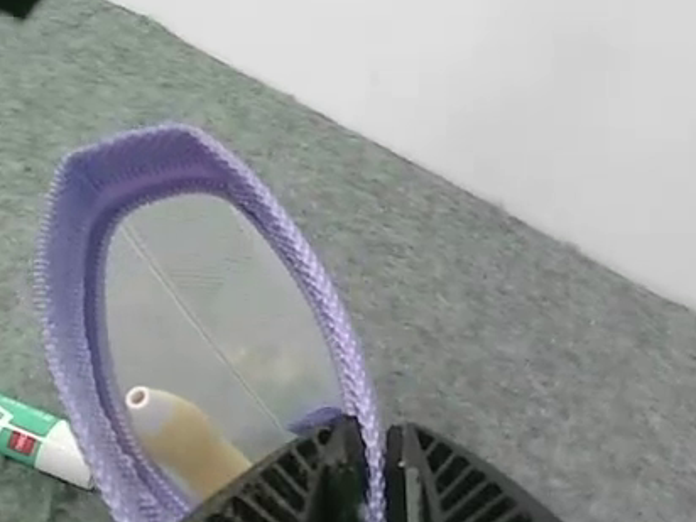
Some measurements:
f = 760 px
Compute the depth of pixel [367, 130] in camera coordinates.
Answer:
19.9 inches
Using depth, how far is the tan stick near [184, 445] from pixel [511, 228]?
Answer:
13.8 inches
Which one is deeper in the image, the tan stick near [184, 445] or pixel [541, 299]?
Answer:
Pixel [541, 299]
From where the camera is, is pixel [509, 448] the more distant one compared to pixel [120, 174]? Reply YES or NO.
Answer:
YES
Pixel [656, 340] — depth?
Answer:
17.2 inches
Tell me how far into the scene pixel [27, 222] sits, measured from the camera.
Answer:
15.2 inches
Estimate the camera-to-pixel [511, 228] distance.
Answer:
18.8 inches
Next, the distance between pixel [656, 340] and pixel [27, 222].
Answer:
13.6 inches
